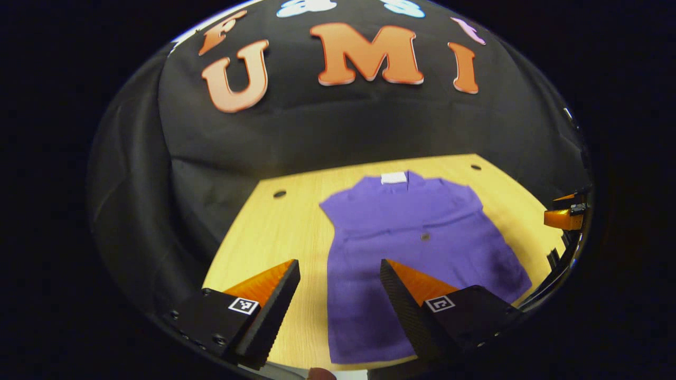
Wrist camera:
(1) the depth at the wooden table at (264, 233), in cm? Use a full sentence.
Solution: The image puts the wooden table at (264, 233) at a depth of 47.0 centimetres.
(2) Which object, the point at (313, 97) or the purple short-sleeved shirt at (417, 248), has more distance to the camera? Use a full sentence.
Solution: In terms of distance to the camera, between the point at (313, 97) and the purple short-sleeved shirt at (417, 248) the larger belongs to the point at (313, 97).
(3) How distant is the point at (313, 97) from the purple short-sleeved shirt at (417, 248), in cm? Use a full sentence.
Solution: The distance separating the purple short-sleeved shirt at (417, 248) and the point at (313, 97) is roughly 61.4 centimetres.
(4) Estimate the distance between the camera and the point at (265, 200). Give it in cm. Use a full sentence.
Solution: Looking through the camera, the point at (265, 200) is about 63.3 centimetres away.
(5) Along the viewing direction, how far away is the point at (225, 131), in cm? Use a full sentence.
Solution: In this image, the depth of the point at (225, 131) is roughly 57.3 centimetres.
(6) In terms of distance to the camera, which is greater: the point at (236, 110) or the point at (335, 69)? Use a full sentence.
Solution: Of the two, the point at (236, 110) and the point at (335, 69), the farther is the point at (236, 110).
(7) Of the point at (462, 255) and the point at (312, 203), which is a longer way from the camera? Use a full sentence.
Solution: Of the point at (462, 255) and the point at (312, 203), the one sitting further away is the point at (312, 203).
